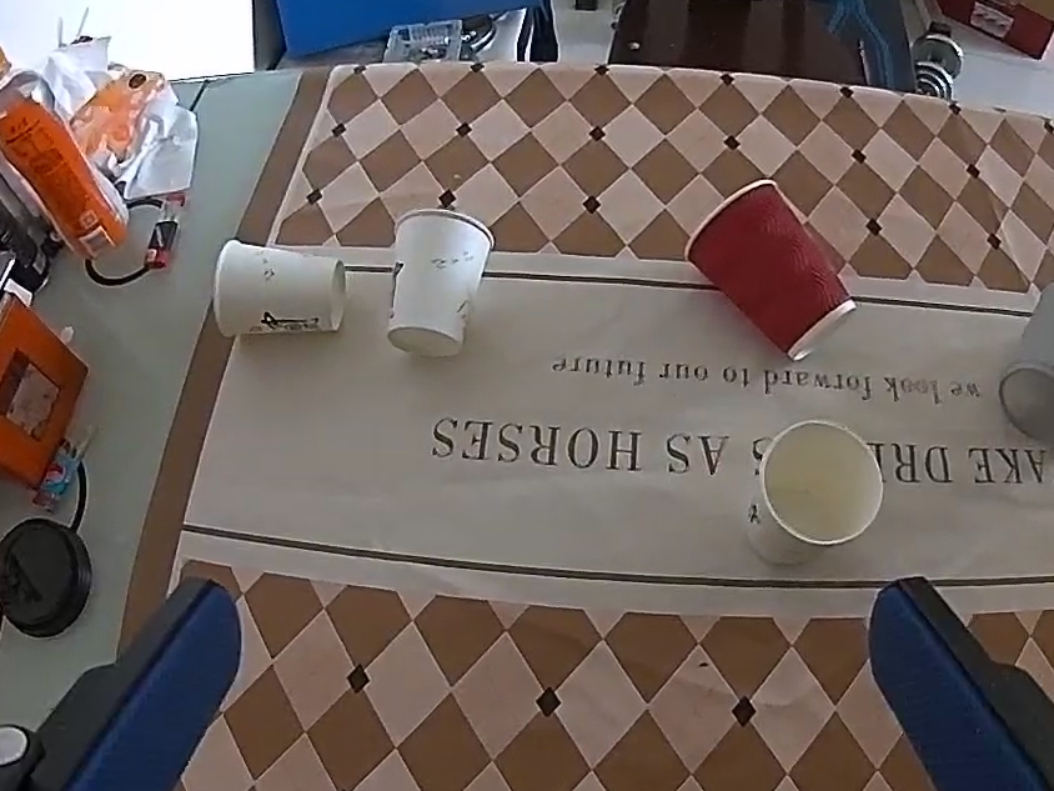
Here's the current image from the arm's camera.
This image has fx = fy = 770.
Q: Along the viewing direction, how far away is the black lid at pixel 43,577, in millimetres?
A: 460 millimetres
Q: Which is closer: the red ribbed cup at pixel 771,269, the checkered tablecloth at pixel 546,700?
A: the checkered tablecloth
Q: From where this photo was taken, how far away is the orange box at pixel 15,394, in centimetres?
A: 48.0 centimetres
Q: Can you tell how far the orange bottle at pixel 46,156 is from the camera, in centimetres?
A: 51.6 centimetres
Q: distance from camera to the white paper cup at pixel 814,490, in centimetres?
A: 46.6 centimetres
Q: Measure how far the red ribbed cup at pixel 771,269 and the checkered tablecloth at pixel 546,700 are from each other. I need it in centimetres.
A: 32.3 centimetres
